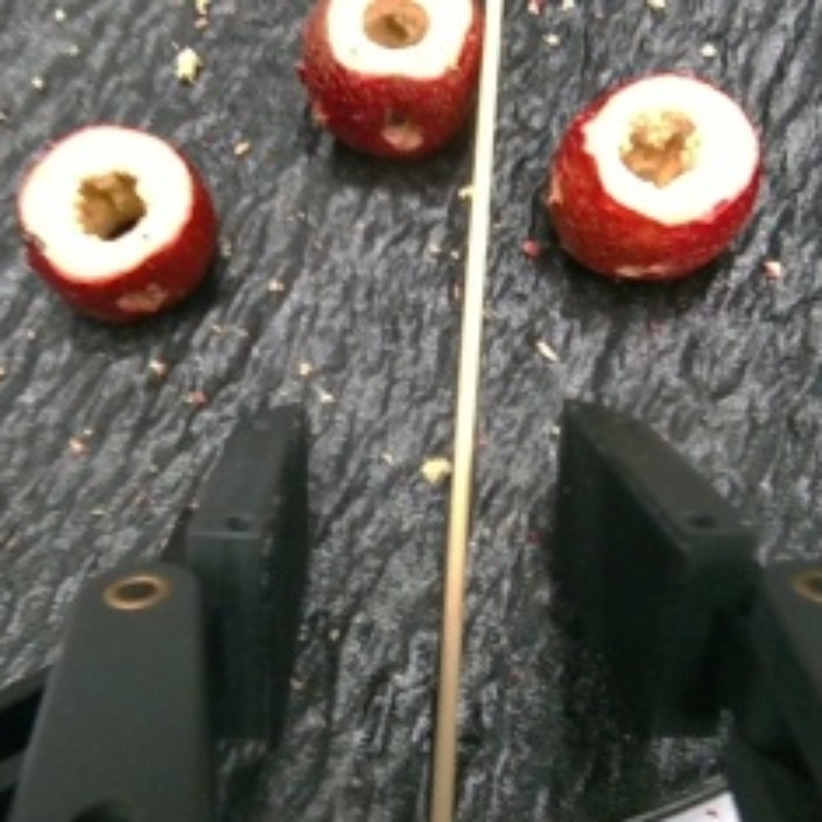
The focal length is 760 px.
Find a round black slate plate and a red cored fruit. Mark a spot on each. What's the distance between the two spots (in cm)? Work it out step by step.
Round black slate plate: pixel (1, 431), depth ≈ 12.1 cm
Red cored fruit: pixel (655, 176), depth ≈ 11.7 cm
Gap across the image ≈ 11.0 cm
Depth gap = 12.1 - 11.7 = 0.4 cm
Distance = √(gap across the image² + depth gap²) = √(11.0² + 0.4²) = 11.0 cm
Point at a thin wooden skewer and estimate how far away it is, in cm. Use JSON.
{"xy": [473, 288], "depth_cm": 12.8}
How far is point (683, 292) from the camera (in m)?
0.126
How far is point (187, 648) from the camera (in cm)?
6.1
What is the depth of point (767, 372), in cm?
12.0
